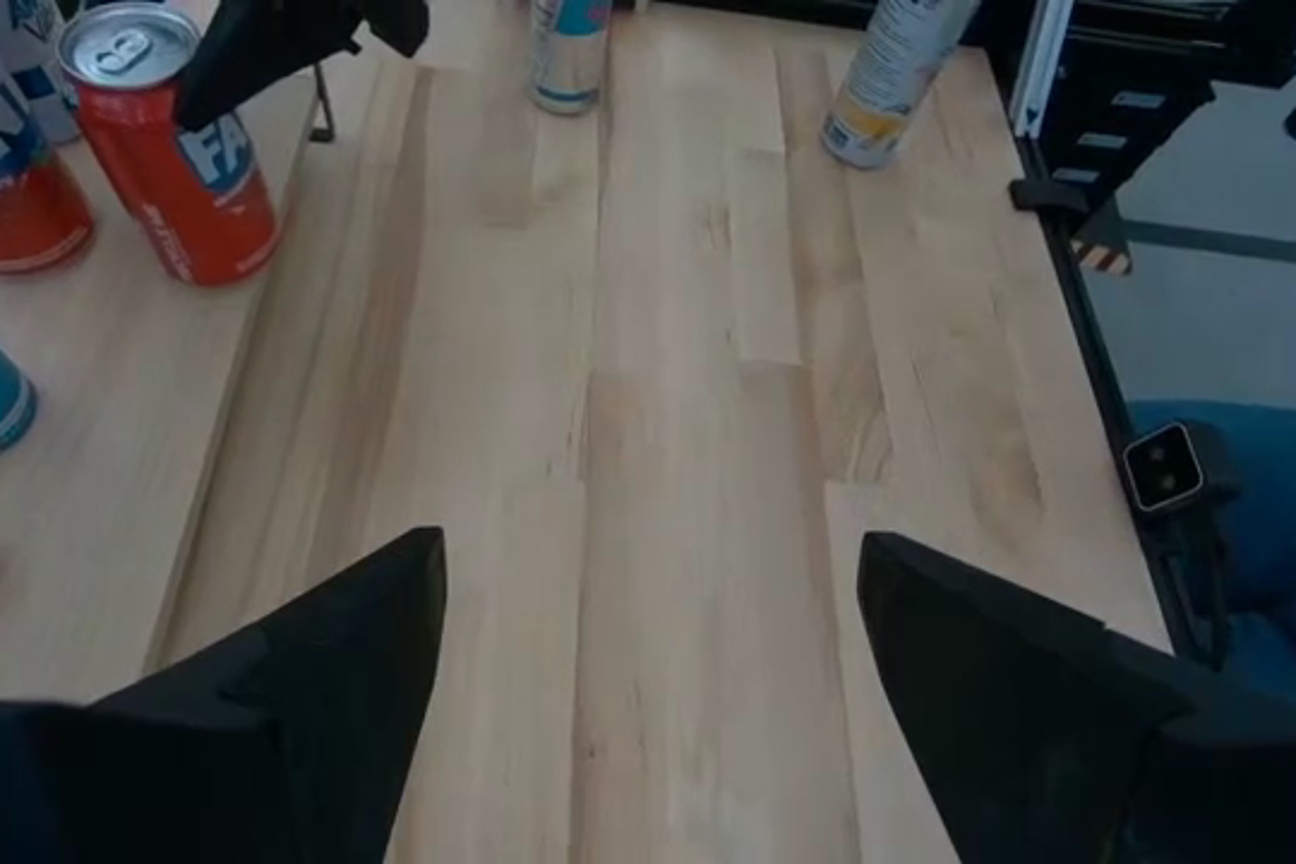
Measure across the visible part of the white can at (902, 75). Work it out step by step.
Physical size ≈ 5.1 cm
Endpoints: (859, 53), (927, 89)
Size in pixels = √((927 - 859)² + (89 - 53)²) = 77 px
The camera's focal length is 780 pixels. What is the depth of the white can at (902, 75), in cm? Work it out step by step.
Depth = focal length × physical size / size in pixels = 780 × 5.1 / 77 = 51.7 cm
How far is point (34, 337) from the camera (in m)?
0.38
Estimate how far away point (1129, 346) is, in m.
1.68
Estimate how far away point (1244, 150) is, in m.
2.07
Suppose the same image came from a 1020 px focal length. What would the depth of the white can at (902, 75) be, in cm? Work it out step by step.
Depth = focal length × physical size / size in pixels = 1020 × 5.1 / 77 = 67.6 cm
